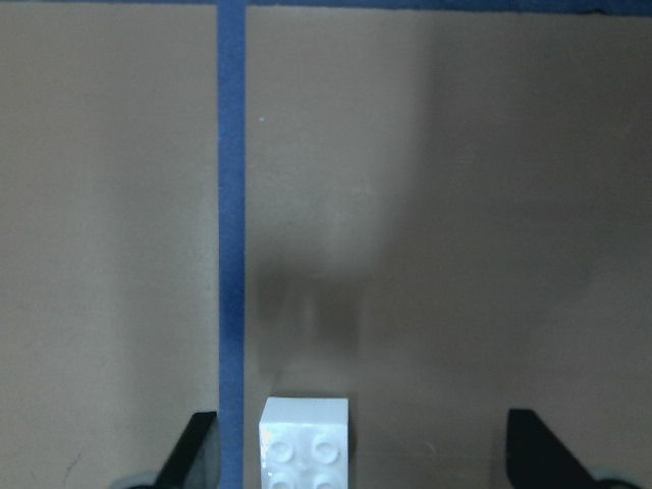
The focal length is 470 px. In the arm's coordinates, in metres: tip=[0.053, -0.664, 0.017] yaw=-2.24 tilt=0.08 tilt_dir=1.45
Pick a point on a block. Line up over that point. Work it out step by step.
Block: pixel (303, 444)
Where the gripper would land: (365, 381)
Gap right in the image ≈ -0.023 m
Gap up in the image ≈ -0.016 m
Image right, in the arm's axes = (cos(yaw), sin(yaw)) = (cos(-2.24), sin(-2.24)) = (-0.620, -0.784)
Image up, in the arm's axes = (-sin(yaw), cos(yaw)) = (0.784, -0.620)
Move = gap right × image right + gap up × image up = -0.023 × (-0.620, -0.784) + (-0.016) × (0.784, -0.620) = (0.002, 0.028) m
Goal = tip + move = (0.053, -0.664) + (0.002, 0.028) = (0.055, -0.636) m
Length of the move = √(0.002² + 0.028²) = 0.028 m
Lined up before moving (within 0.02 m)? 0.028 ≥ 0.02, so no
